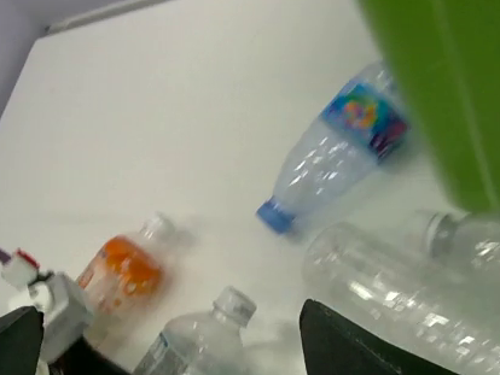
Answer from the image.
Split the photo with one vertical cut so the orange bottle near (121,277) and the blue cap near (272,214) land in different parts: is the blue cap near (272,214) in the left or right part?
right

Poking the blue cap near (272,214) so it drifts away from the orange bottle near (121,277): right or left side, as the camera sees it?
left

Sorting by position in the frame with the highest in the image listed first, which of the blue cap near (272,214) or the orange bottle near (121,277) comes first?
the blue cap

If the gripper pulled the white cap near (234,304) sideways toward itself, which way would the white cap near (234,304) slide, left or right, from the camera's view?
left

